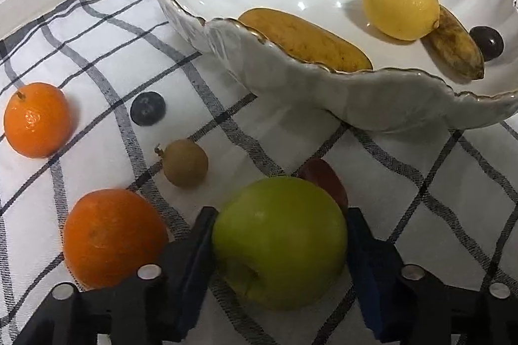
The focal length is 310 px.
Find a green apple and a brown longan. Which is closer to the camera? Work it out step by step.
Green apple: pixel (279, 242), depth ≈ 8.7 cm
Brown longan: pixel (186, 162), depth ≈ 13.4 cm
Comparison: 8.7 < 13.4
Answer: green apple
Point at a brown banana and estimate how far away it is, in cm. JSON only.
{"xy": [456, 48], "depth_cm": 17.8}
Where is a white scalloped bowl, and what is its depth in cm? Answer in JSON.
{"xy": [384, 107], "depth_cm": 10.9}
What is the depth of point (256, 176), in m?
0.15
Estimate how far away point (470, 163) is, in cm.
15.8
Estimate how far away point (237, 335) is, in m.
0.10
